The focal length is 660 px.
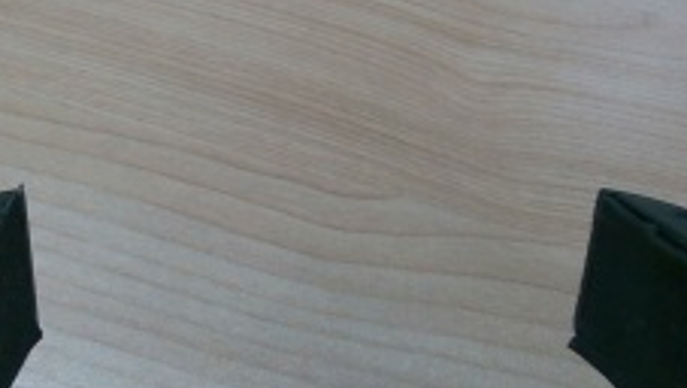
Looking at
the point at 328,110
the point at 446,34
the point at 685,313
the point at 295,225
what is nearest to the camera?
the point at 685,313

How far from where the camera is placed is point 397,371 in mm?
144

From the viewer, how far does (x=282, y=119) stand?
180mm

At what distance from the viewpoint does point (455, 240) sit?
0.539ft

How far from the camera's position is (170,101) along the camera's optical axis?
0.179 m

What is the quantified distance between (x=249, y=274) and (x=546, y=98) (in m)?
0.101

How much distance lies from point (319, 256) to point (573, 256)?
0.200 feet

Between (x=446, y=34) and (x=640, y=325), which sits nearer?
(x=640, y=325)

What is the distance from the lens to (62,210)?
0.507ft

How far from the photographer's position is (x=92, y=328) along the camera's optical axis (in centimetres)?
13.9

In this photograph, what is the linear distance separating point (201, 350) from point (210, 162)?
5.1 centimetres

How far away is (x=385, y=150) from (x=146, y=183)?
0.063 m

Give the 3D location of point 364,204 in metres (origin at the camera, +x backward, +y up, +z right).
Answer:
(-0.167, -0.003, 0.005)

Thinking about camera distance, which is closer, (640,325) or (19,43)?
(640,325)

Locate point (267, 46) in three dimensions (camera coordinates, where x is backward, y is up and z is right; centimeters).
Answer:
(-19.5, 4.4, -2.3)

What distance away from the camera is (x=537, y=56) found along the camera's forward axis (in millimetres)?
206

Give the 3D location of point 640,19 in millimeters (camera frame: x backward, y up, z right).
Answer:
(-221, 55, 92)

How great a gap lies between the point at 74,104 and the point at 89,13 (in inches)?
1.51

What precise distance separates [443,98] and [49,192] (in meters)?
0.110

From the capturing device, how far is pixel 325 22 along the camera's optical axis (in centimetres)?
20.4

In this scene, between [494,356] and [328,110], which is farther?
[328,110]

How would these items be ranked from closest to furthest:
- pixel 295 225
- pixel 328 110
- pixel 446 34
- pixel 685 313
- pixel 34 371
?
pixel 685 313 → pixel 34 371 → pixel 295 225 → pixel 328 110 → pixel 446 34

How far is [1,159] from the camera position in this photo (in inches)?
6.34
